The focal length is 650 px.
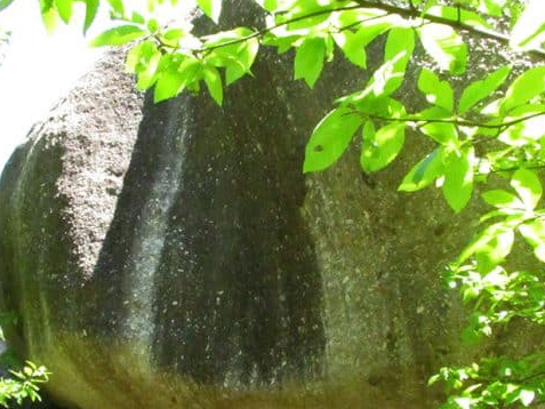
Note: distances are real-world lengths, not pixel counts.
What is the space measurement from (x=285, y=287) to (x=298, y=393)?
75cm

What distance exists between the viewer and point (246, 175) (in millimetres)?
4999

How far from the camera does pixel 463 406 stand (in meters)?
2.16

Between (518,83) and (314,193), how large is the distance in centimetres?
348

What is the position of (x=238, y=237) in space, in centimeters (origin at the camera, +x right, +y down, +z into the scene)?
(-26, 25, 487)

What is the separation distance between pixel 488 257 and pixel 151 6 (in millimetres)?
934

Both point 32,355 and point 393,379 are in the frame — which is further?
point 32,355

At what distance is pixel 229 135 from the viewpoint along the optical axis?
202 inches

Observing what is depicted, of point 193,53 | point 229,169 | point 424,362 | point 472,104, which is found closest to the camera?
point 472,104

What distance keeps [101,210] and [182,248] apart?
0.83 m

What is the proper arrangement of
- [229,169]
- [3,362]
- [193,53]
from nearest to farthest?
[193,53], [229,169], [3,362]

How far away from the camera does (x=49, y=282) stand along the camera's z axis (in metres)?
5.18

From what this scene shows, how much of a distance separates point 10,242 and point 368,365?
3.60 meters

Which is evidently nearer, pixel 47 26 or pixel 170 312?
pixel 47 26

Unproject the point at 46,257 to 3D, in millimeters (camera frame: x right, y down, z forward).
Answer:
(-1882, 441, 5271)

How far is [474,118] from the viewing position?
155 inches

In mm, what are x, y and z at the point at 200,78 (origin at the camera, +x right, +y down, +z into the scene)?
(-178, -311, 1598)

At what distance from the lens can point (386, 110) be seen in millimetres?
1307

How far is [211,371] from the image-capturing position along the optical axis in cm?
461

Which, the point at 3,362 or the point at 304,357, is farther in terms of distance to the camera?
the point at 3,362

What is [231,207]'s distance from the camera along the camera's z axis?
195 inches

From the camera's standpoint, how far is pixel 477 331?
2669 mm

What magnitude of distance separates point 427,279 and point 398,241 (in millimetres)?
315
